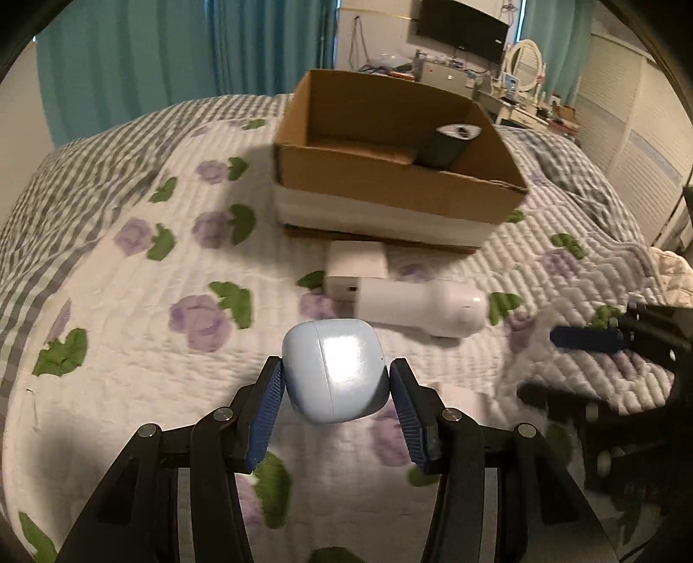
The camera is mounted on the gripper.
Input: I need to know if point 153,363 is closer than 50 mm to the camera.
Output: No
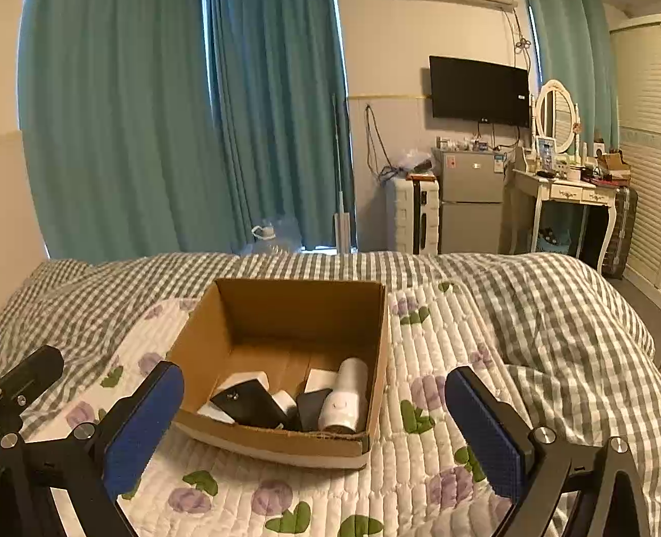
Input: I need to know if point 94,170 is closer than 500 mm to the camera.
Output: No
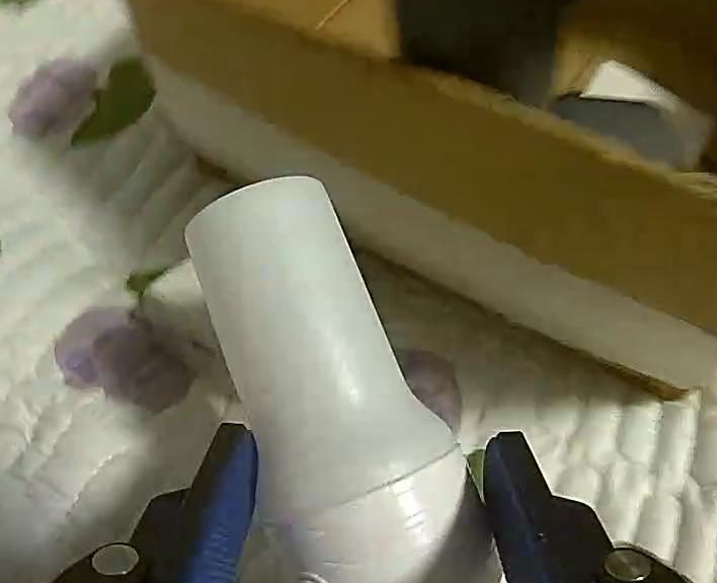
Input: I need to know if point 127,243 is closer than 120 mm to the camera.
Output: No
